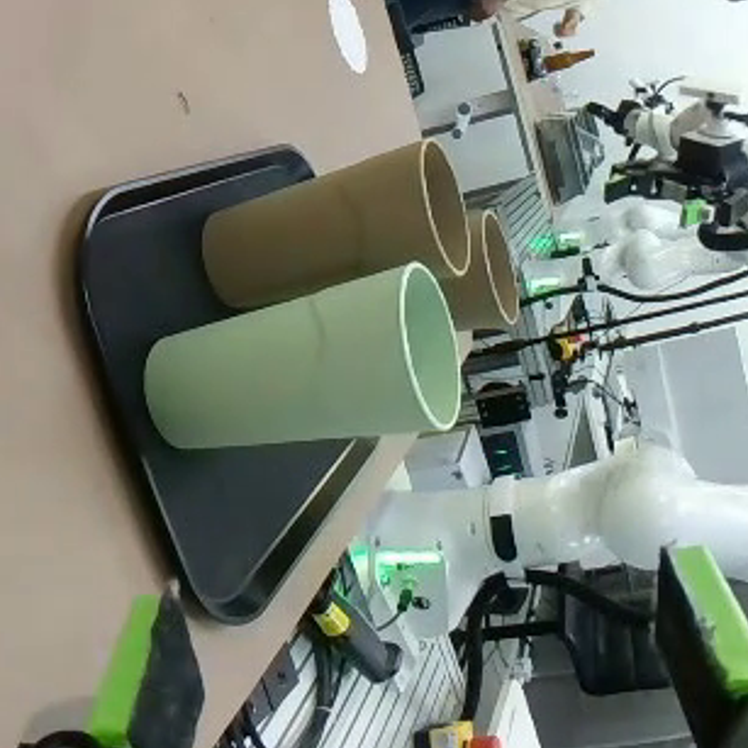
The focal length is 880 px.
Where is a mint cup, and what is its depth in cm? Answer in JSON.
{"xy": [310, 383], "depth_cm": 41.3}
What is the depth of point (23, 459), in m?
0.360
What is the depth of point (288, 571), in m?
0.546
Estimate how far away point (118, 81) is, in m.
0.508
